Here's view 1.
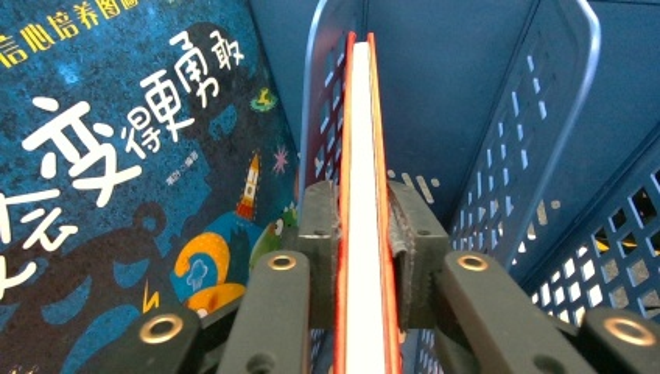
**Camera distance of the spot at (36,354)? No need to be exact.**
approximately 11 cm

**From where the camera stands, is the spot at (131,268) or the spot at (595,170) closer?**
the spot at (131,268)

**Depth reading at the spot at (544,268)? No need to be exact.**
approximately 27 cm

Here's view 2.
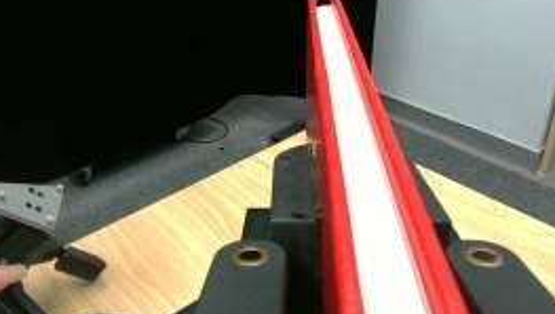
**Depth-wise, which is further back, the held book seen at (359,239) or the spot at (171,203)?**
the spot at (171,203)

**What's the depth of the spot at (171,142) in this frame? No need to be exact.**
approximately 189 cm

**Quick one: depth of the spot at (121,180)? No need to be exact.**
approximately 168 cm

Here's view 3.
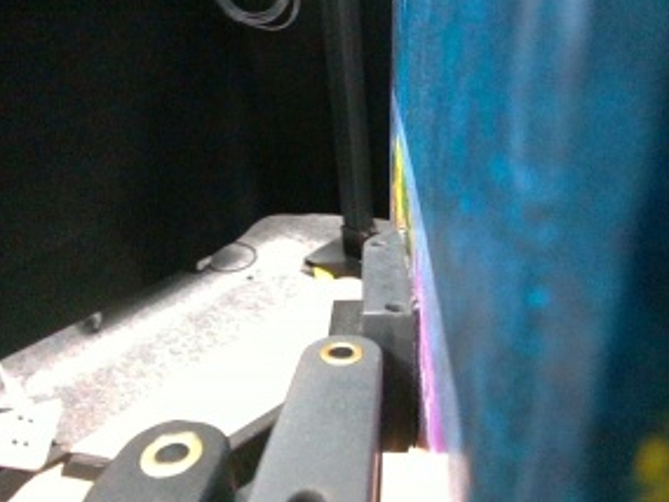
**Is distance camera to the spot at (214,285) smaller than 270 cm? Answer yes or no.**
yes

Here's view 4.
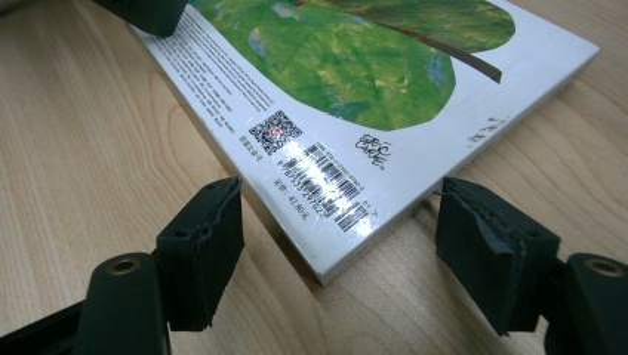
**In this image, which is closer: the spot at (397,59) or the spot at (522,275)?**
the spot at (522,275)

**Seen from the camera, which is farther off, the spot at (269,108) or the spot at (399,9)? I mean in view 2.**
the spot at (269,108)

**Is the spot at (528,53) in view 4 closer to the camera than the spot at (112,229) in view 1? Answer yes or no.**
yes

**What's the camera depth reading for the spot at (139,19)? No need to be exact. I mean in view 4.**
approximately 13 cm

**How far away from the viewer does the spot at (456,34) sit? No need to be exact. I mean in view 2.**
approximately 155 cm

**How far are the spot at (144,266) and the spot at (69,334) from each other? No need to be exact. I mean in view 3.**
approximately 35 cm

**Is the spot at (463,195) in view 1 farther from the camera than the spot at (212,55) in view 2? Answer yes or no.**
no

